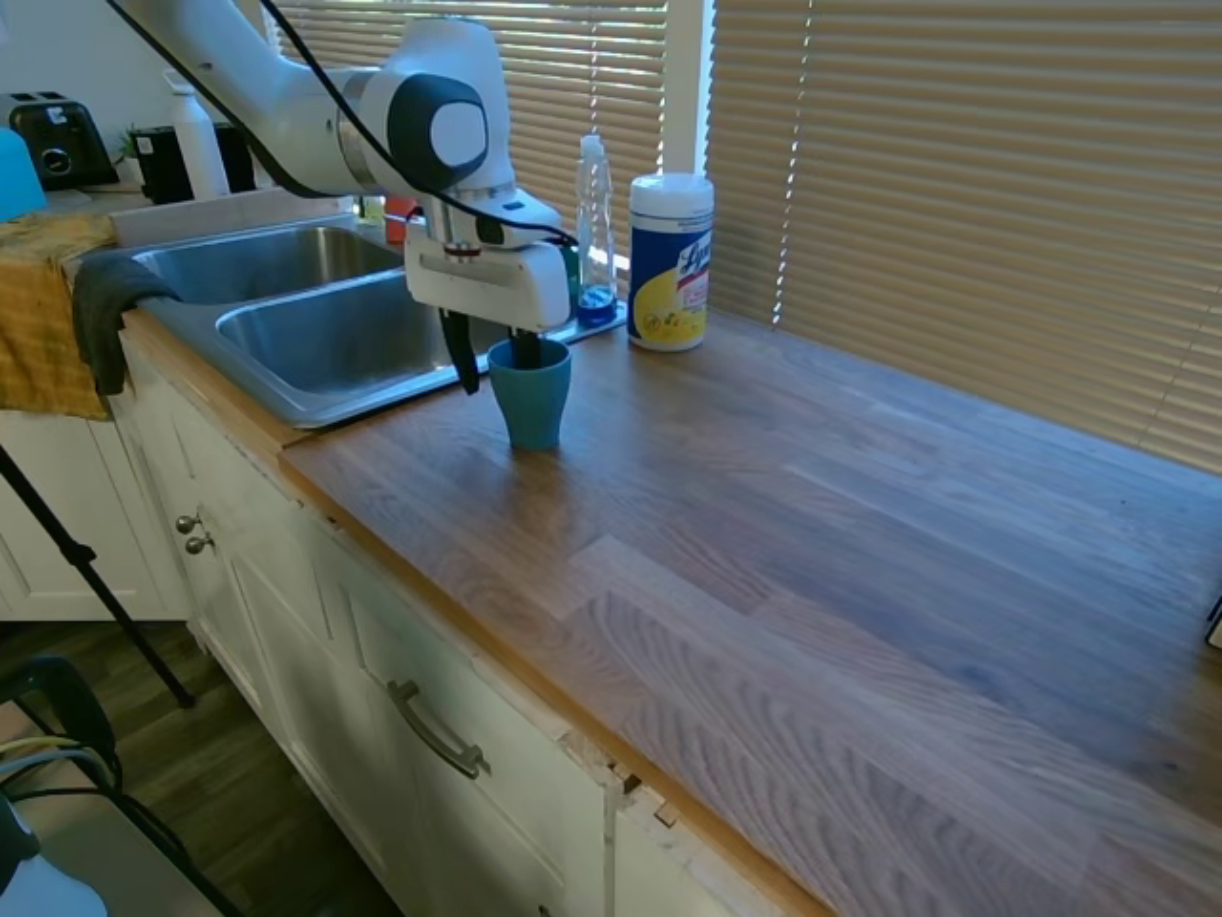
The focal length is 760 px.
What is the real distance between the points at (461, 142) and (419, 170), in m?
0.045
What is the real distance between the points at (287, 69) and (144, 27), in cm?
11.2
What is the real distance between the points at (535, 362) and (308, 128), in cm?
27.7
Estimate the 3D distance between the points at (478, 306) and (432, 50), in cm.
22.2
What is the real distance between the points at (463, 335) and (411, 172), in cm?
23.8
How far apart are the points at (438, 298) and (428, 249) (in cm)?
4.9
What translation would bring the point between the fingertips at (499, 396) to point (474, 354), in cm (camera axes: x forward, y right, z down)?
1.0, -2.8, -4.6
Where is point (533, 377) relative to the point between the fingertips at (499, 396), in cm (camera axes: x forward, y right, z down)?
-4.5, 4.1, -1.5
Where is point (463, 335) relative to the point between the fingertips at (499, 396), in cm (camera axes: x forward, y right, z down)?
-0.9, -3.6, -6.3
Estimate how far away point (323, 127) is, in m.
0.567
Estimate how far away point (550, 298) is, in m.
0.673
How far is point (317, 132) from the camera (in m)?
0.570
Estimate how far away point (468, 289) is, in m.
0.726
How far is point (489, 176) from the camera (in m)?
0.656
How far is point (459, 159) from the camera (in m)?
0.587
